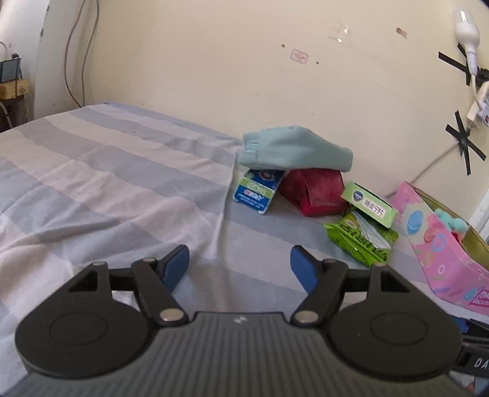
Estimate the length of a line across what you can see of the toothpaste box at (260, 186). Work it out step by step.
Actual size ~ 3.5 cm
Edge pixels: (242, 177), (274, 193)
Size in the image = sqrt((274 - 242)**2 + (193 - 177)**2) = 36 px
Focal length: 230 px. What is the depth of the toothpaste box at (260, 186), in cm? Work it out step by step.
Distance = focal length * actual size / size in the image = 230 * 3.5 / 36 = 22.4 cm
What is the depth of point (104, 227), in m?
0.15
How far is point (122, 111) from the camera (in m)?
0.39
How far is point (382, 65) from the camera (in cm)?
32.7
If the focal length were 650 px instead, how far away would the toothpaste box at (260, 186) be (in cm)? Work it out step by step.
Distance = focal length * actual size / size in the image = 650 * 3.5 / 36 = 63.2 cm
